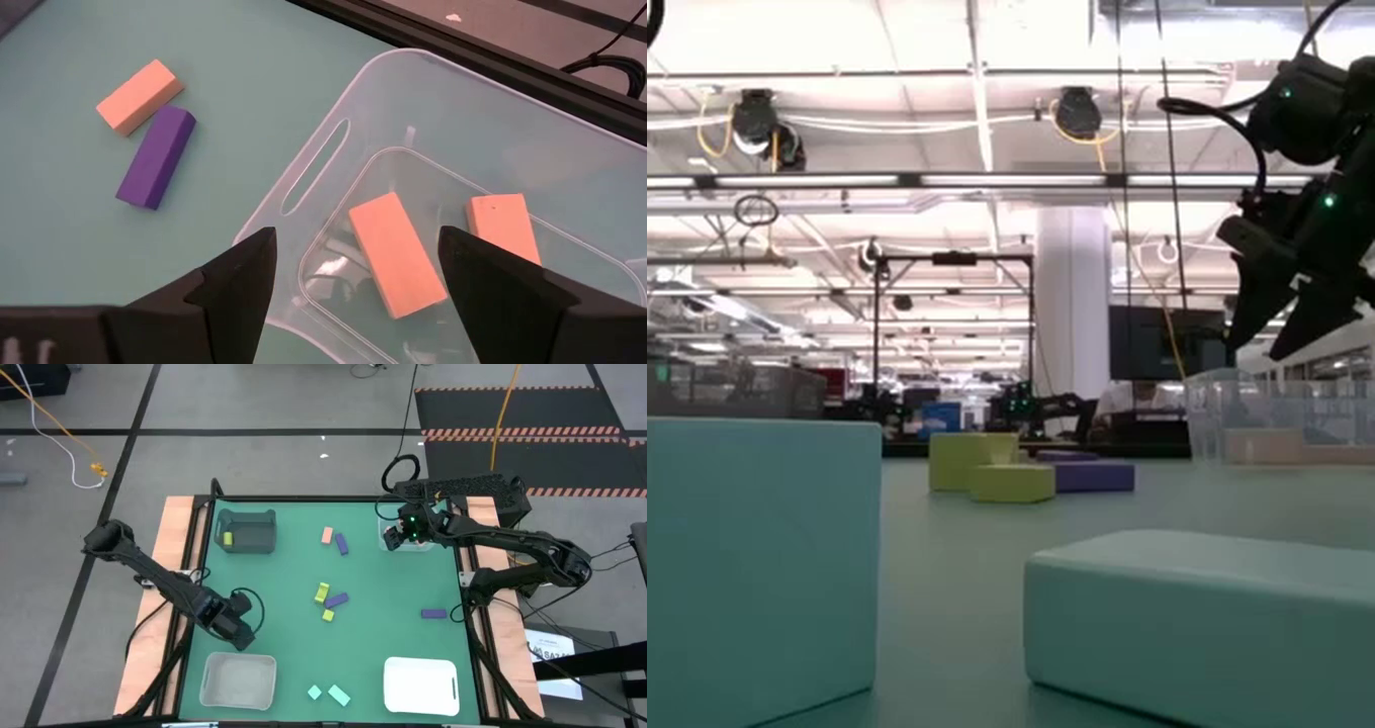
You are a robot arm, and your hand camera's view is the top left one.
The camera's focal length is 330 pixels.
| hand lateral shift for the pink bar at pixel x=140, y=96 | Left by 6 in. |
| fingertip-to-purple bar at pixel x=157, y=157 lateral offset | Left by 5 in. |
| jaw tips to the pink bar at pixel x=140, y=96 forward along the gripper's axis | 6 in. |
